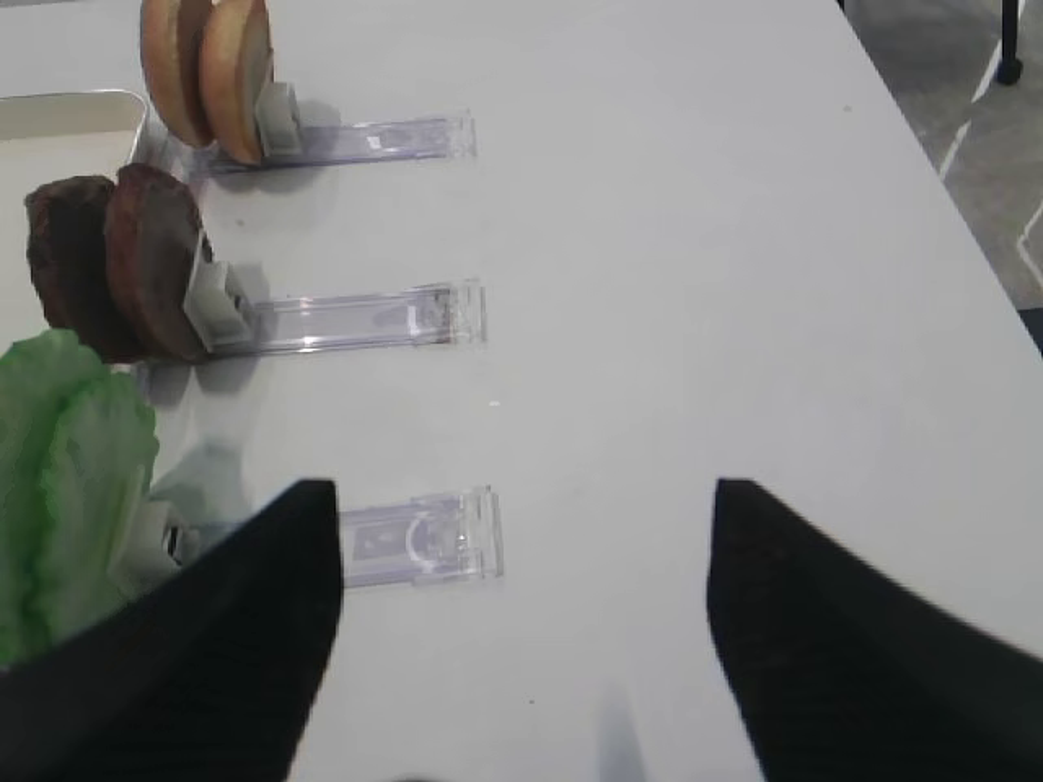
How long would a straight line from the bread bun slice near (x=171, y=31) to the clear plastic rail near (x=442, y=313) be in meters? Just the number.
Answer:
0.197
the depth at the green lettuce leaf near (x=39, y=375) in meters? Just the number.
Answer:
0.261
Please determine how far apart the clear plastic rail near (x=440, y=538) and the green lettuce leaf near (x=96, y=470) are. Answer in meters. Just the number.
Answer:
0.134
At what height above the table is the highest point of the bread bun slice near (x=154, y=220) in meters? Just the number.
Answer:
0.094
